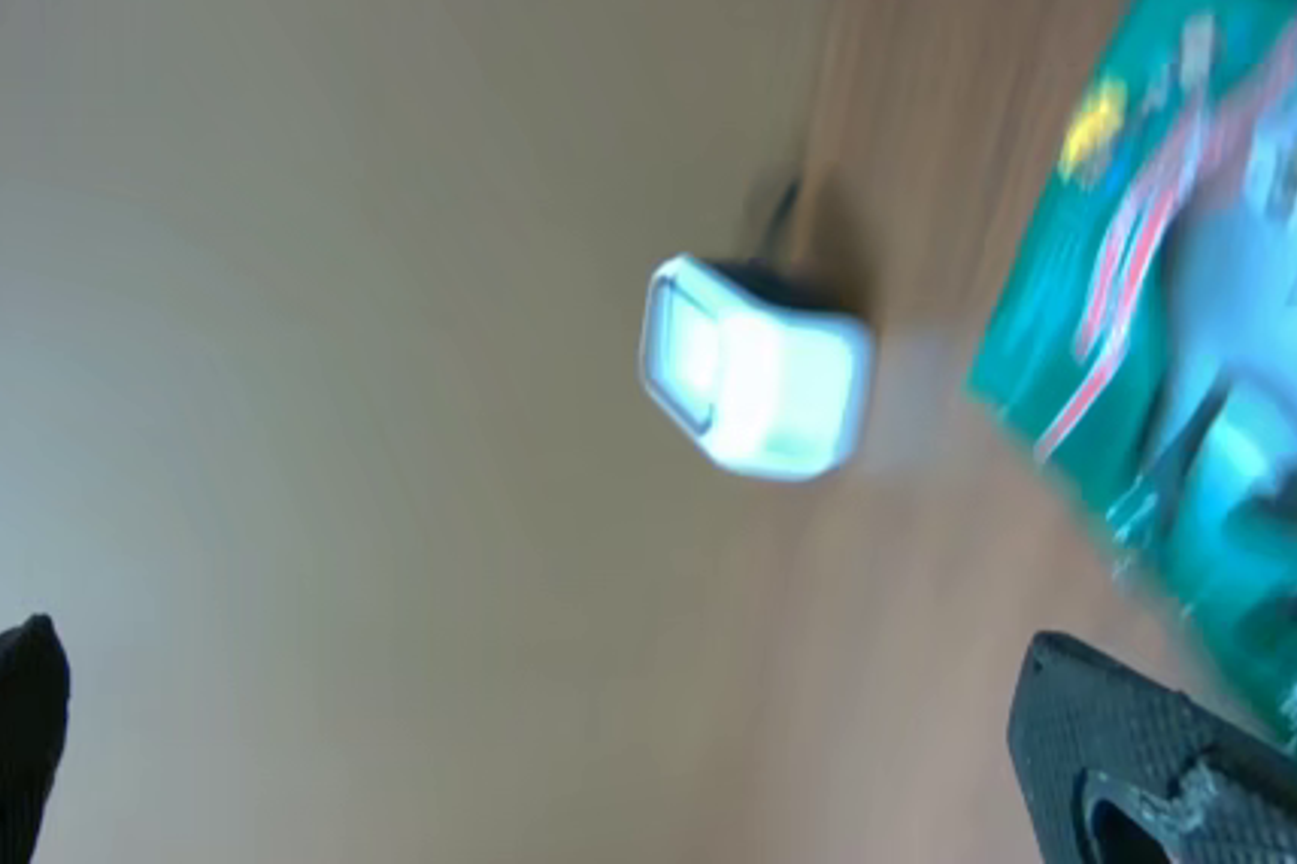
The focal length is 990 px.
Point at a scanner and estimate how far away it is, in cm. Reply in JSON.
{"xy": [762, 365], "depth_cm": 50.7}
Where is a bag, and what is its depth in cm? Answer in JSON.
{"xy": [1262, 486], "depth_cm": 20.2}
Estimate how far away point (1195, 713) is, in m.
0.073
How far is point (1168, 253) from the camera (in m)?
0.234
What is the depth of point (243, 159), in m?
0.604
